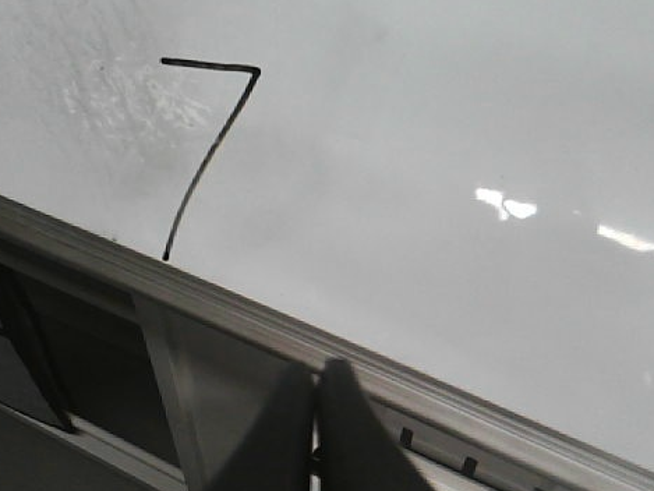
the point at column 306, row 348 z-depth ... 31.7 cm
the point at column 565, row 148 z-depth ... 27.3 cm
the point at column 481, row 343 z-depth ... 29.3 cm
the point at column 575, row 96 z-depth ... 27.0 cm
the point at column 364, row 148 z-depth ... 30.0 cm
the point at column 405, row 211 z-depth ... 29.7 cm
